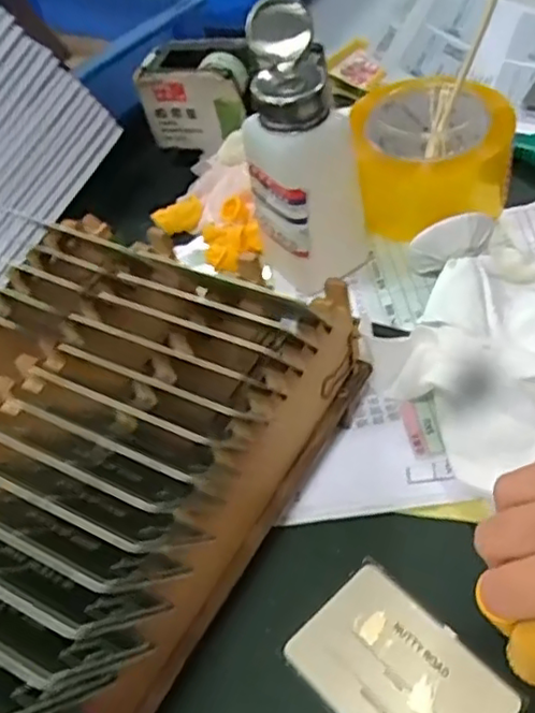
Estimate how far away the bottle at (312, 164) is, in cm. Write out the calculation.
Edges: (271, 0), (320, 293)
True span ≈ 17.3 cm
Span in pixels = √((320 − 271)² + (293 − 0)²) = 297 px
Focal length ≈ 680 px
Depth = focal length × true span ÷ span in pixels = 680 × 17.3 ÷ 297 = 39.6 cm
